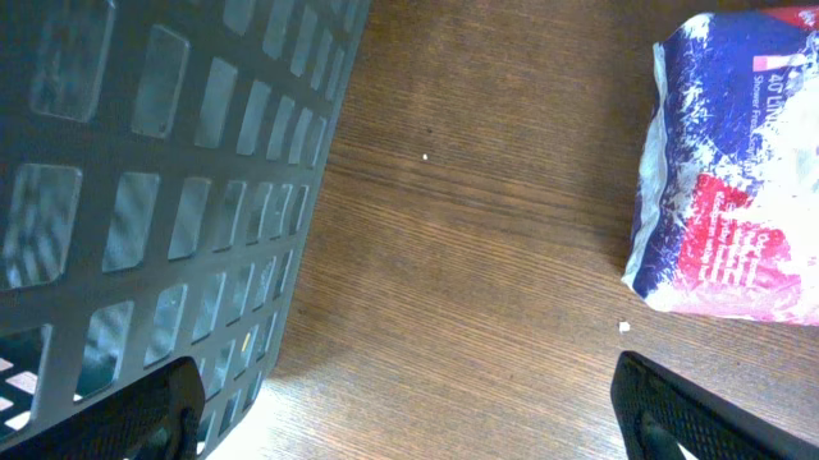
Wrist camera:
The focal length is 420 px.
> Teleop check — nudging the hand 0.09m forward, would it still be short of the grey basket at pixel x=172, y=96? Return a boolean.
False
> Is the gripper's aim off the grey basket by no more than 0.04m? Return a boolean.
False
